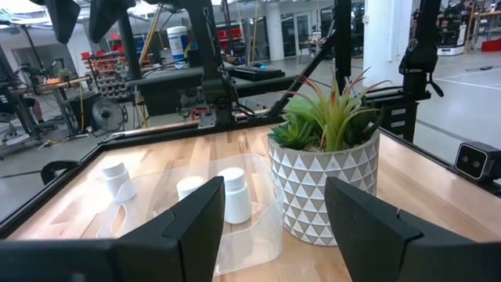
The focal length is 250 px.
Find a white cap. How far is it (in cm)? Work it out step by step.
Location: (232, 173)
Edge pixels: (229, 167), (236, 190)
Size in pixels = √((236 − 229)² + (190 − 167)²) = 24 px
Physical size ≈ 3.6 cm
Depth = focal length × physical size / size in pixels = 250 × 3.6 / 24 = 37.5 cm
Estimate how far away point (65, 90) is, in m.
3.74
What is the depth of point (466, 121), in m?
2.51
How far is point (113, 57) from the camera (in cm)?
369.5
